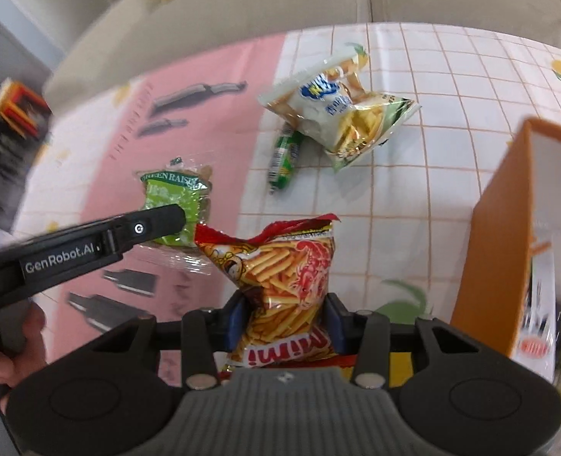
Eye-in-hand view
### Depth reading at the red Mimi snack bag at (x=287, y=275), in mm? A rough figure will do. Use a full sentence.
The camera sees the red Mimi snack bag at (x=287, y=275) at a depth of 119mm.

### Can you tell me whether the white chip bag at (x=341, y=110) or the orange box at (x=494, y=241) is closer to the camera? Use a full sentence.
The nearer to the camera, of the white chip bag at (x=341, y=110) and the orange box at (x=494, y=241), is the orange box.

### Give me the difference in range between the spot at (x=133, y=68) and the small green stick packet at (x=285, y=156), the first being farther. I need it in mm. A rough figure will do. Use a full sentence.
Depth-wise, the spot at (x=133, y=68) exceeds the small green stick packet at (x=285, y=156) by 258mm.

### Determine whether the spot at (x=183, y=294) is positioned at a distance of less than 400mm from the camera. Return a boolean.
true

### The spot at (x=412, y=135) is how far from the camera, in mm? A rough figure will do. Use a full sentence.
The z-distance from the camera to the spot at (x=412, y=135) is 235mm.

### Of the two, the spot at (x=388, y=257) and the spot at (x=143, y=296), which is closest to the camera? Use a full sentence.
Comparing how far the spot at (x=388, y=257) and the spot at (x=143, y=296) are from the camera, the nearer is the spot at (x=388, y=257).

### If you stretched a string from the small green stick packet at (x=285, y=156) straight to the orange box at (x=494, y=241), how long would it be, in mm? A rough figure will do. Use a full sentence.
The distance of the small green stick packet at (x=285, y=156) from the orange box at (x=494, y=241) is about 179mm.

